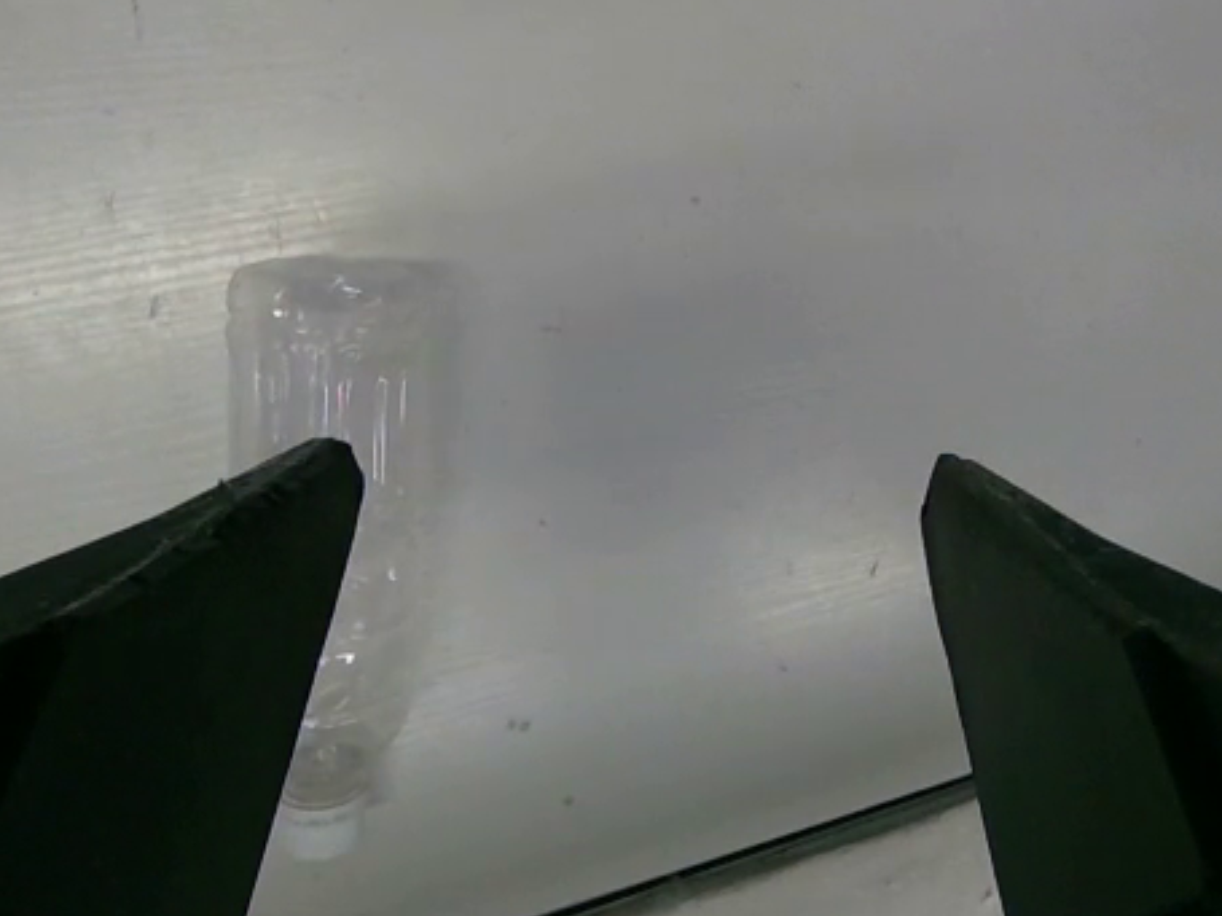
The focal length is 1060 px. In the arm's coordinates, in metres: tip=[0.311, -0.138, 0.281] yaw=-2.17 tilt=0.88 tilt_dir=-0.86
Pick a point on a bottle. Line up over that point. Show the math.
Bottle: pixel (337, 339)
Spot straight below the gripper: (460, 363)
Offset right in the image ≈ -0.045 m
Offset up in the image ≈ 0.009 m
Image right, in the arm's axes = (cos(yaw), sin(yaw)) = (cos(-2.17), sin(-2.17)) = (-0.564, -0.826)
Image up, in the arm's axes = (-sin(yaw), cos(yaw)) = (0.826, -0.564)
Move = offset right × image right + offset up × image up = -0.045 × (-0.564, -0.826) + 0.009 × (0.826, -0.564) = (0.033, 0.032) m
Goal = tip + move = (0.311, -0.138) + (0.033, 0.032) = (0.344, -0.106) m
Distance to move = √(0.033² + 0.032²) = 0.046 m
Lined up already (within 0.02 m)? 0.046 ≥ 0.02, so no
